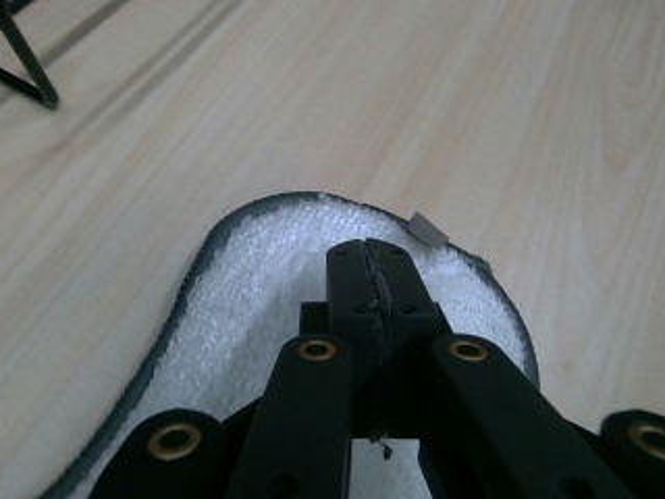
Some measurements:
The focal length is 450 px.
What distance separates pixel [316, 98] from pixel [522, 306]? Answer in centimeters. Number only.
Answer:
10.1
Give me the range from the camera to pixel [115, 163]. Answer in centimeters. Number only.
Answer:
14.1
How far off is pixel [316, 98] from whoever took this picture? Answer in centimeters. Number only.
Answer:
16.6
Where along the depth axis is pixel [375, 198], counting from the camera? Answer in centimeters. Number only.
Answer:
15.1
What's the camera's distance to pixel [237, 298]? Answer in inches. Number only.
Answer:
4.3
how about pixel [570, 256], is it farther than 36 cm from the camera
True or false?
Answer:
False
